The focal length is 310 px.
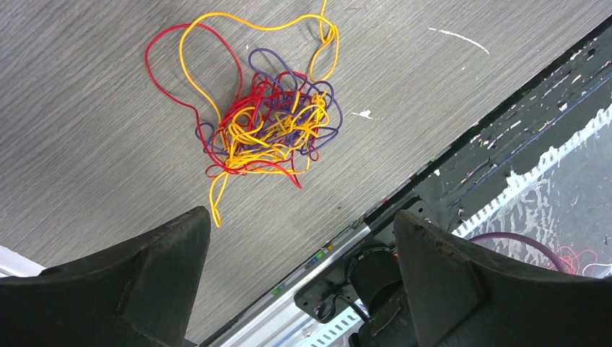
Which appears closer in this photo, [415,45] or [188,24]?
[188,24]

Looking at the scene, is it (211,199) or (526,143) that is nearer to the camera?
(211,199)

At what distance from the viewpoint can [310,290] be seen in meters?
0.38

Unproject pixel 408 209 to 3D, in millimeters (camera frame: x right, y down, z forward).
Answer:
(121, 40, 367)

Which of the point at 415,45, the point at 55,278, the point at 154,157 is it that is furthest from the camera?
the point at 415,45

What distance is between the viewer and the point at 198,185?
0.29m

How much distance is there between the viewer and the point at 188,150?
0.903ft

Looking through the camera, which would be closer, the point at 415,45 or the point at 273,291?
the point at 415,45

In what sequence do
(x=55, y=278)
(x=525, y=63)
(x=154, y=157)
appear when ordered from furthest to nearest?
(x=525, y=63) → (x=154, y=157) → (x=55, y=278)

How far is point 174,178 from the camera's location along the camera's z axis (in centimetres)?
28.3

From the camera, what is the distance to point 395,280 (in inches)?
12.85

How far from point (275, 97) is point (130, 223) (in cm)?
17.9

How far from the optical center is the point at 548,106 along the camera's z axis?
371 mm

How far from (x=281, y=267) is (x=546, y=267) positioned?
0.46 metres

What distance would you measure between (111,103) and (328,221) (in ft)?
0.77

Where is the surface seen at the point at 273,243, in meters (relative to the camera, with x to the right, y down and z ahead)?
(-0.035, 0.075, 0.346)

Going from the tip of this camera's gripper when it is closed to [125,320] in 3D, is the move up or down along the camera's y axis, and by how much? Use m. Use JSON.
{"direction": "down", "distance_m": 0.019}

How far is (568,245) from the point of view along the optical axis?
0.50 meters

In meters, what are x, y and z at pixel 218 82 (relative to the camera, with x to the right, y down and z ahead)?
(-0.073, -0.077, 0.258)

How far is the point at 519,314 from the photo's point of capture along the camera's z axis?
61 millimetres

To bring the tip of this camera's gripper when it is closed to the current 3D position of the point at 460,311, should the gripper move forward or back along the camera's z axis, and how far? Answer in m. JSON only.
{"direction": "back", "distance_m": 0.065}

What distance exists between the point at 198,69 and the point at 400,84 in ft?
0.62

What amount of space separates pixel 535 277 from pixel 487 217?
0.41m

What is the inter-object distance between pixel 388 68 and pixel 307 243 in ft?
0.68

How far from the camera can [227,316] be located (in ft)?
1.22

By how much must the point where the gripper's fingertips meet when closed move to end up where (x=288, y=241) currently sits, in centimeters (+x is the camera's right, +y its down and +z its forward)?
(-1.7, 5.5, 20.0)

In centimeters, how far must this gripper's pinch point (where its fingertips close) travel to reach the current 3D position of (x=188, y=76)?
15.3
